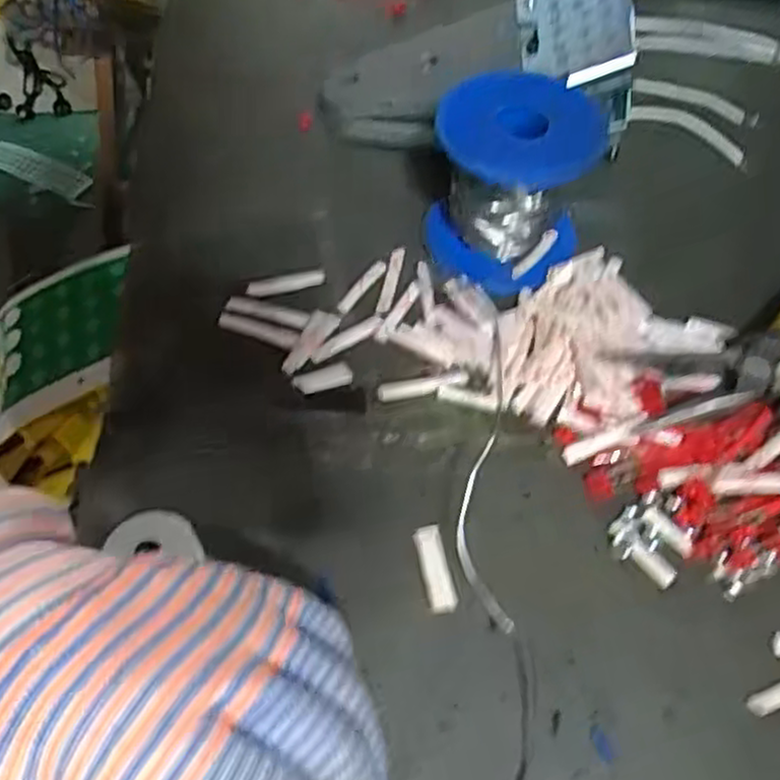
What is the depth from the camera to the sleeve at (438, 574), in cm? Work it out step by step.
Edges: (423, 527), (446, 613)
True size parallel to the image plane ≈ 2.9 cm
Size in the image = sqrt((446 - 423)^2 + (613 - 527)^2) = 89 px
Focal length ≈ 780 px
Distance = focal length * true size / size in the image = 780 * 2.9 / 89 = 25.4 cm
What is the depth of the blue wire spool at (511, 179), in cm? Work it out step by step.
Edges: (515, 71), (515, 295)
True size parallel to the image plane ≈ 9.1 cm
Size in the image = 295 - 71 = 224 px
Distance = focal length * true size / size in the image = 780 * 9.1 / 224 = 31.7 cm
